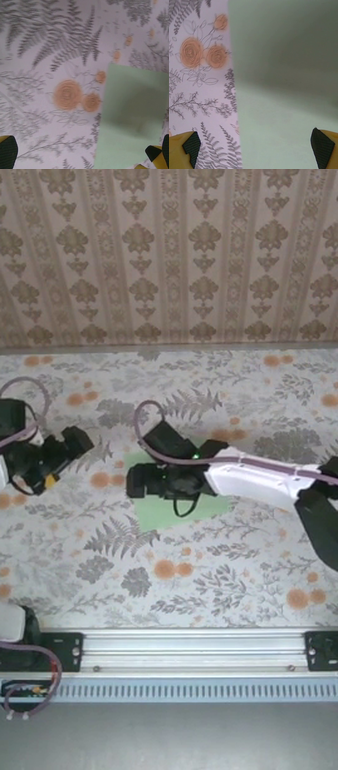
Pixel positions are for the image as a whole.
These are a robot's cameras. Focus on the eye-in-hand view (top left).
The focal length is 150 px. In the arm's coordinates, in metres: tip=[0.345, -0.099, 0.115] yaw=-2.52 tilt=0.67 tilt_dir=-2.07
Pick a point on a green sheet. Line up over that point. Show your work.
Green sheet: at (133, 106)
Spot straight below the gripper: (38, 104)
Gap right in the picture ~ 0.171 m
Gap up in the picture ~ -0.035 m
Picture right, in the arm's axes = (cos(yaw), sin(yaw)) = (cos(-2.52), sin(-2.52)) = (-0.813, -0.582)
Picture up, in the arm's axes = (-sin(yaw), cos(yaw)) = (0.582, -0.813)
Move = gap right * picture right + gap up * picture up = 0.171 * (-0.813, -0.582) + (-0.035) * (0.582, -0.813) = (-0.159, -0.071) m
New position = tip + move = (0.345, -0.099) + (-0.159, -0.071) = (0.186, -0.170) m
Distance to move = sqrt((-0.159)**2 + (-0.071)**2) = 0.174 m
Lined up already (within 0.02 m)? 0.174 >= 0.02, so no
